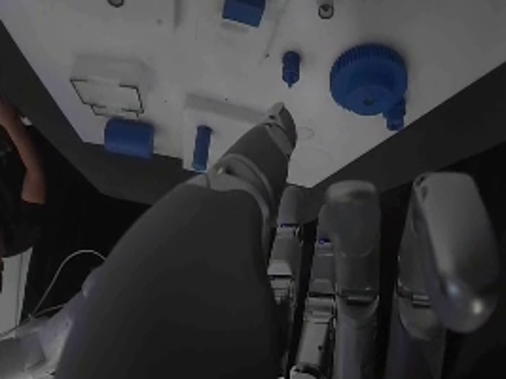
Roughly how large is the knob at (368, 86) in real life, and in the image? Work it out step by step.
True size ≈ 4.9 cm
Edge pixels: (368, 44), (368, 116)
Apparent size = 116 - 44 = 72 px
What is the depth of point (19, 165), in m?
0.908
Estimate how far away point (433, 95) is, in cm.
17.4
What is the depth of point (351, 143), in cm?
27.7
